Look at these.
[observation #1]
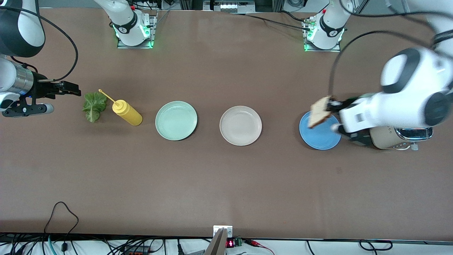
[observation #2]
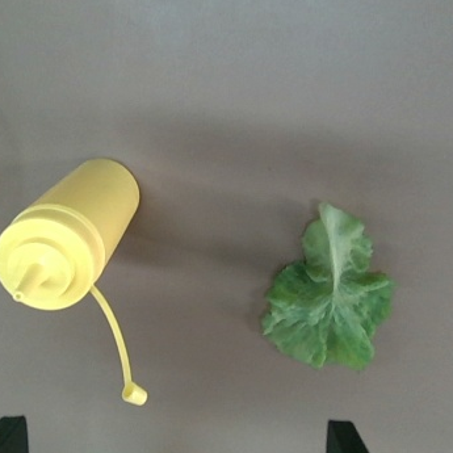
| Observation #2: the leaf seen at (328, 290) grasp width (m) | 0.108 |
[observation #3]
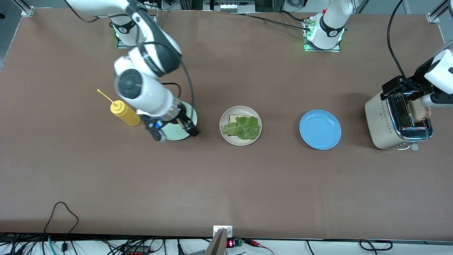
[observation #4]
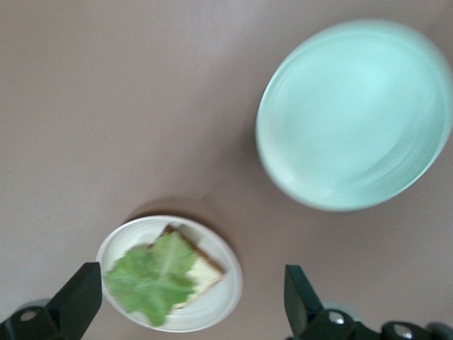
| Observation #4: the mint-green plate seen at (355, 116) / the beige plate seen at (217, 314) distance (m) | 0.327 |
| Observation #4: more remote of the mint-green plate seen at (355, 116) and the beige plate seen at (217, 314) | beige plate |
